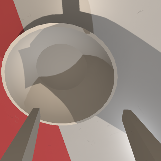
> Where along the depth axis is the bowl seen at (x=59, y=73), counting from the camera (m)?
0.182 meters or so.
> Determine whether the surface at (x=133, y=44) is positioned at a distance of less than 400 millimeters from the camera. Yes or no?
yes
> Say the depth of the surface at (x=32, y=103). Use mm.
176 millimeters or so.
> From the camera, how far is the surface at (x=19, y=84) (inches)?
Estimated at 6.6 inches.
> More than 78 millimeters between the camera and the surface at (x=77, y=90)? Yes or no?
yes
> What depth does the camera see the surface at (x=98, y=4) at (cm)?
About 15.3 centimeters.
